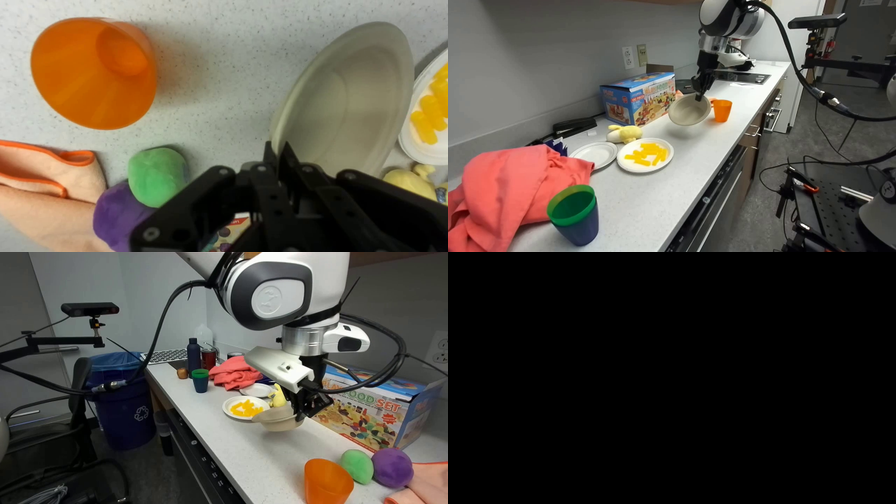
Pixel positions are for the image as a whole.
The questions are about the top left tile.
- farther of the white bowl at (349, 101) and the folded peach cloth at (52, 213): folded peach cloth
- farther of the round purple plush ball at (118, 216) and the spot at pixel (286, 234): round purple plush ball at (118, 216)
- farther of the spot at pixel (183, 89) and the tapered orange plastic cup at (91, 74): spot at pixel (183, 89)
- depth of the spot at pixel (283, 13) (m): 0.237
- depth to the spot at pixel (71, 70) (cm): 20.1
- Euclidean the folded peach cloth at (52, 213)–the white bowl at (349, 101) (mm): 336
